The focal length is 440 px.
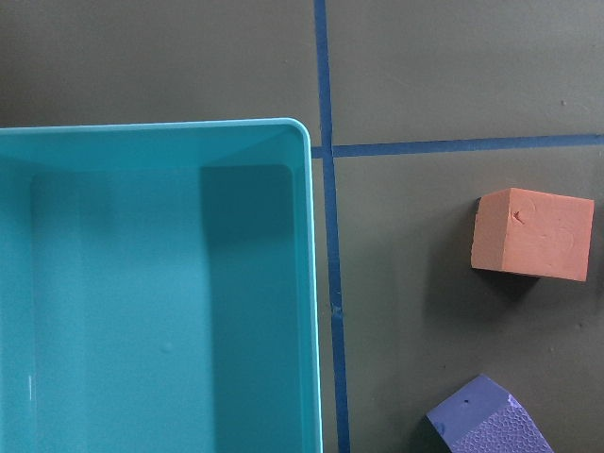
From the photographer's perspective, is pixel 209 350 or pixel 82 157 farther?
pixel 209 350

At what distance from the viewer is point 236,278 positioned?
0.371 metres

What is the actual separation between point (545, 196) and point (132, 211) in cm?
32.4

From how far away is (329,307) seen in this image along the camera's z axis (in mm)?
374

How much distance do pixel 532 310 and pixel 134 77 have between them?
0.395 m

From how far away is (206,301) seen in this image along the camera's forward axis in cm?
36.9

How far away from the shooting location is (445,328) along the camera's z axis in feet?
1.229

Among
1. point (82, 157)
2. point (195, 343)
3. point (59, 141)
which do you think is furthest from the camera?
point (195, 343)

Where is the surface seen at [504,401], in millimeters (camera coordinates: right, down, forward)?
(148, 126, 321)

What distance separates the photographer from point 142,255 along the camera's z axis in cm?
36.9

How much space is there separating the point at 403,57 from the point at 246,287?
0.240m

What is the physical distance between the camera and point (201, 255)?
1.215 feet

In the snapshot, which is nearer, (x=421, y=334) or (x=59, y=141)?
(x=59, y=141)

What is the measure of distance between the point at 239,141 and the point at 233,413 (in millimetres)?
225

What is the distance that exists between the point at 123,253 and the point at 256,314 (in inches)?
4.85

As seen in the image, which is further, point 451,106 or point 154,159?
point 451,106

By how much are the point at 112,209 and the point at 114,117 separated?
0.079m

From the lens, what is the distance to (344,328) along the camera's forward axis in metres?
0.373

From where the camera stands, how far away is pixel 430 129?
37.9 cm

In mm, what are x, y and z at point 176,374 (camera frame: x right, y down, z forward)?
(-105, 121, 367)

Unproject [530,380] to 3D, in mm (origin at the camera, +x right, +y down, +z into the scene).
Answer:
(195, 130, 375)

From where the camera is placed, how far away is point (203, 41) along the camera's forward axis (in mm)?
377

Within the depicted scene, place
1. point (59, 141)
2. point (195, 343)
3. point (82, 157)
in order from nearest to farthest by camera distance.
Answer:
point (59, 141), point (82, 157), point (195, 343)
